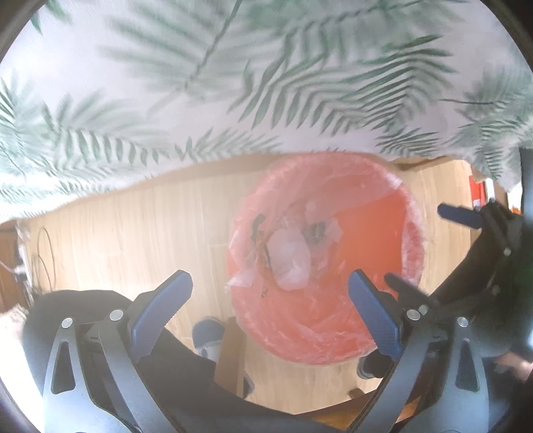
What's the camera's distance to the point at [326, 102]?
About 12.3 centimeters
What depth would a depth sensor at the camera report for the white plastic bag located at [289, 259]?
About 39.9 centimeters
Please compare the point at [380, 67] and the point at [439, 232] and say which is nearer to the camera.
The point at [380, 67]
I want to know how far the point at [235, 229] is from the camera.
About 23.0 centimeters
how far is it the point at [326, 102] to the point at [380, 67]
About 5.0 centimeters
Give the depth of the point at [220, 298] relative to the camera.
About 51.7 centimeters
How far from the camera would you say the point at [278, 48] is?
About 6.9 centimeters
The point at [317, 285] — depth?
About 45.3 centimeters
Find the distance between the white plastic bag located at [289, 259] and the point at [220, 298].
About 24.6 centimeters
